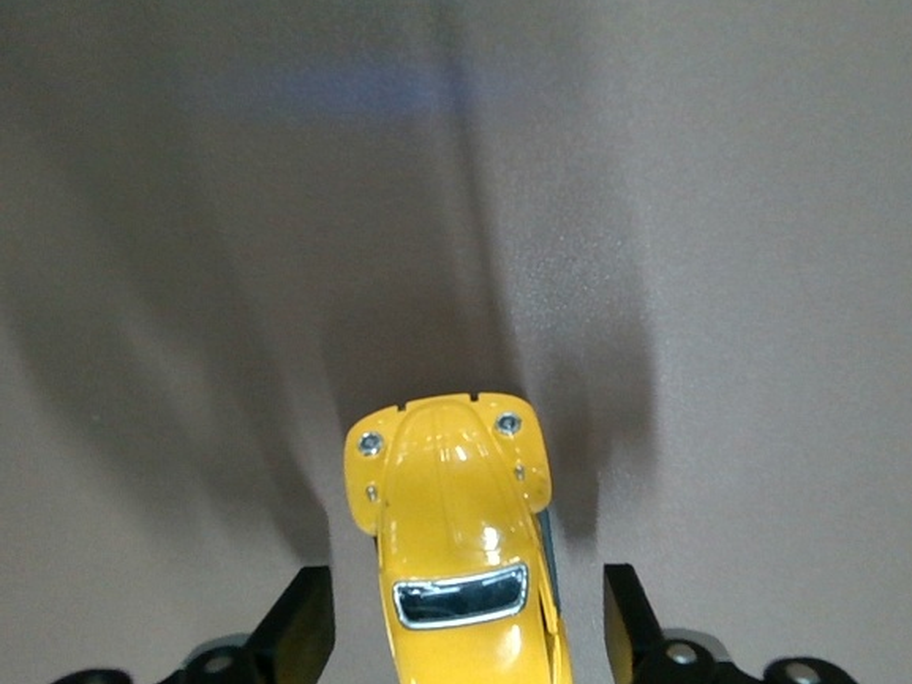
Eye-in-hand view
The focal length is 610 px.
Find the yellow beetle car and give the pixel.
(462,588)

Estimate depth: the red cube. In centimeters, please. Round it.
Not found.

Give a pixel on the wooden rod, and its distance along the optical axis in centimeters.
Not in the image.

